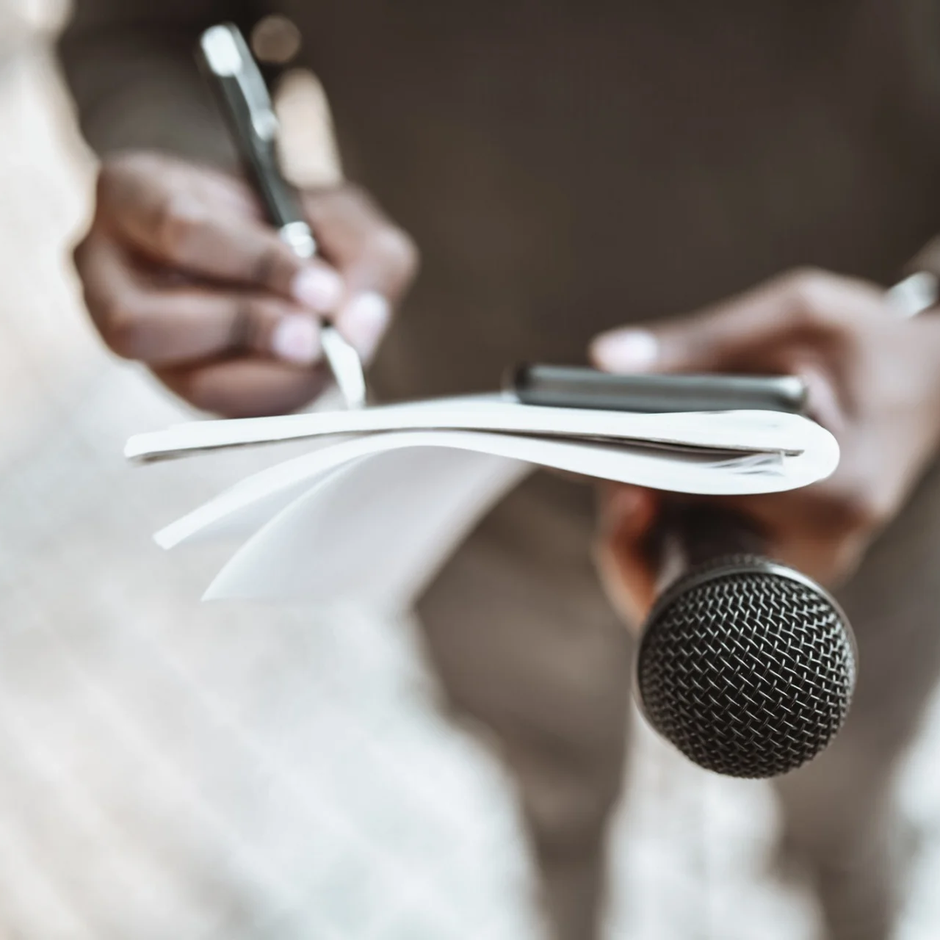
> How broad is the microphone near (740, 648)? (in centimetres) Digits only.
4.7
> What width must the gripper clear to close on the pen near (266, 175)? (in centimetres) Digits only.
0.9
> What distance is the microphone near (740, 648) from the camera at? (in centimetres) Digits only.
30.4
